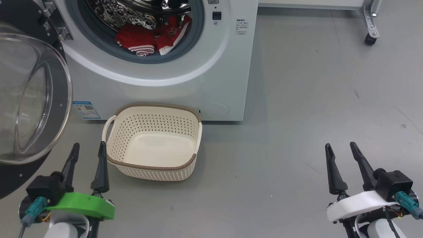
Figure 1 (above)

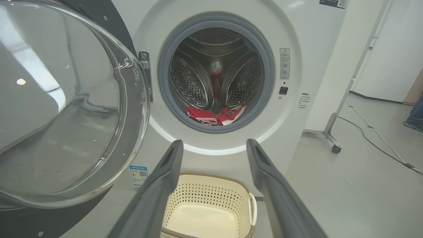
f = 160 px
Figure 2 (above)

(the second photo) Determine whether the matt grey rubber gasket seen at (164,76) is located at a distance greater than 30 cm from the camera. yes
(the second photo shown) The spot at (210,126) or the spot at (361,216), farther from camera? the spot at (361,216)
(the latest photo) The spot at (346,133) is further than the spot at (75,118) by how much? 115.5 cm
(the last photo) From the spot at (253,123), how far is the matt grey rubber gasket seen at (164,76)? 30.9 cm
